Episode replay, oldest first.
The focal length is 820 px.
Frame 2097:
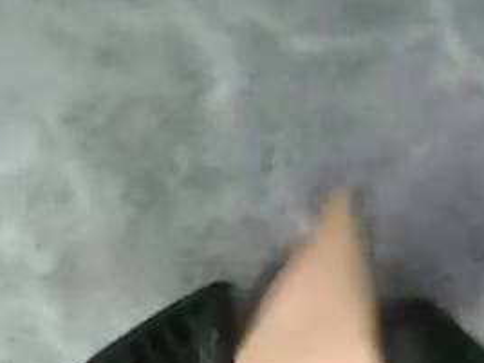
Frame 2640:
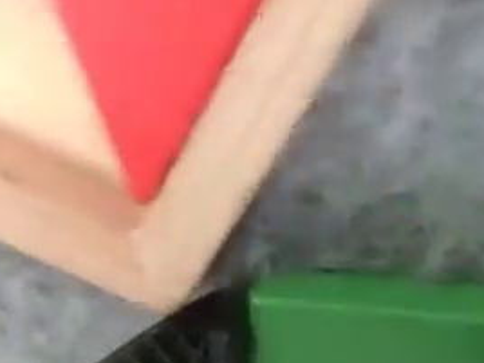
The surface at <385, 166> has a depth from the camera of 105 mm.
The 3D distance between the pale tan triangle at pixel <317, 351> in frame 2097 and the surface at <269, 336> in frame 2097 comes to 7 mm.
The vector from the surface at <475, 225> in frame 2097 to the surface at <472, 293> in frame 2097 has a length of 11 mm.
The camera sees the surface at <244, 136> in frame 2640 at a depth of 96 mm.
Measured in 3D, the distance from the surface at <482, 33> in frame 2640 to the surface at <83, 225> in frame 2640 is 54 mm.
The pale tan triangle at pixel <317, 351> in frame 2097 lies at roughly 113 mm from the camera.
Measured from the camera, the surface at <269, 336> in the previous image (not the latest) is 114 mm away.
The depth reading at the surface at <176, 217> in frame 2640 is 102 mm.
